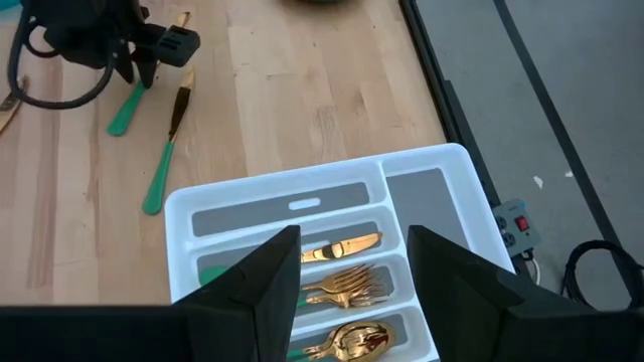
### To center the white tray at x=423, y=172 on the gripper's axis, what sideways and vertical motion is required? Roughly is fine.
right 13 centimetres; down 9 centimetres

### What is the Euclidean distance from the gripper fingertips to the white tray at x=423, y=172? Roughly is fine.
roughly 38 centimetres

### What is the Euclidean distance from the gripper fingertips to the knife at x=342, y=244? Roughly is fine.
roughly 31 centimetres

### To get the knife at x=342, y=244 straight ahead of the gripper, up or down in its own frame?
down

